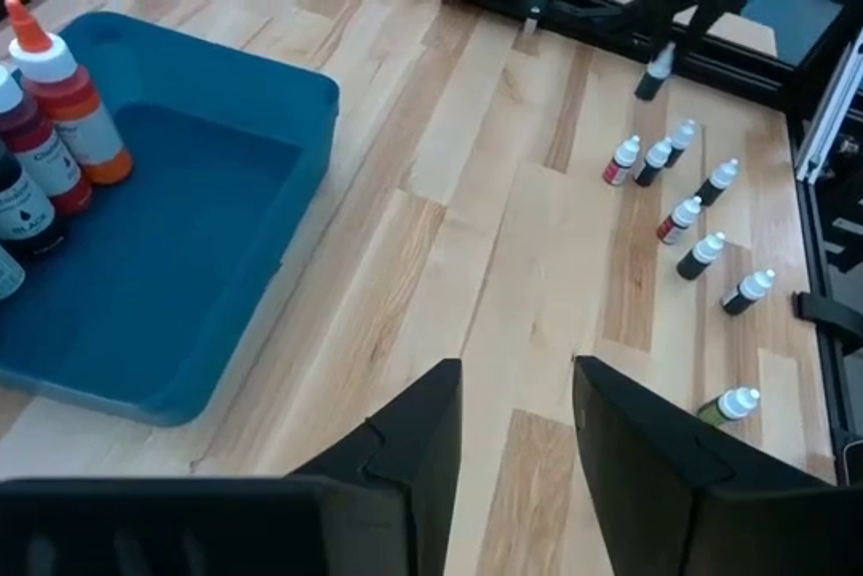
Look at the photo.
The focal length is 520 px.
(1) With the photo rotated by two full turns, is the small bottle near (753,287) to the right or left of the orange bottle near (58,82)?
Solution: right
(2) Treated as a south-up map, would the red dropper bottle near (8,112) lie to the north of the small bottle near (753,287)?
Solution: no
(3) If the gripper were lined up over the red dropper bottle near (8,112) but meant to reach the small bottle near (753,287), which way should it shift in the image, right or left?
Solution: right
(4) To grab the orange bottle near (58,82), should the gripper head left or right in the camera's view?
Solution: left
